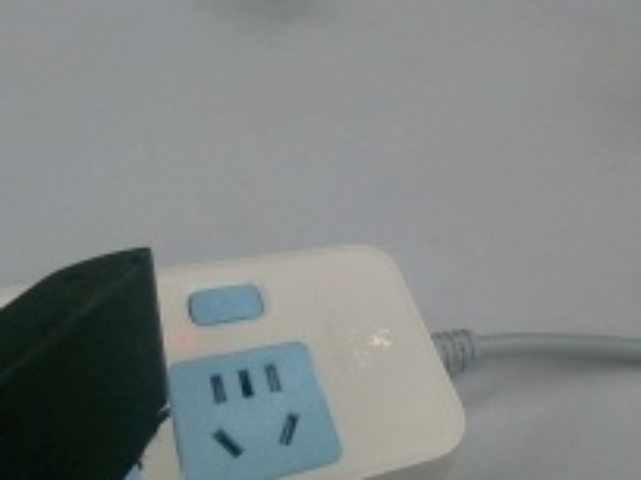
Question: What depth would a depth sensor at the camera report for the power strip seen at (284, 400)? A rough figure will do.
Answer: 17 cm

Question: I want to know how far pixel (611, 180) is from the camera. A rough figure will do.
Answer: 29 cm

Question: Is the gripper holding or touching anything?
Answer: It can't be told for sure from this view.

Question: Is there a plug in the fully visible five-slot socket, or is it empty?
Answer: It's empty.

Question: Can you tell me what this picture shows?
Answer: A white power strip with a pale blue switch and socket and a grey cord lies on a plain grey surface, with a dark object covering its left part.

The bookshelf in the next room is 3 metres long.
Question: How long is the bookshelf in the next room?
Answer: 3 metres

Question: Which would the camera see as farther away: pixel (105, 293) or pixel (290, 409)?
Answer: Pixel (290, 409)

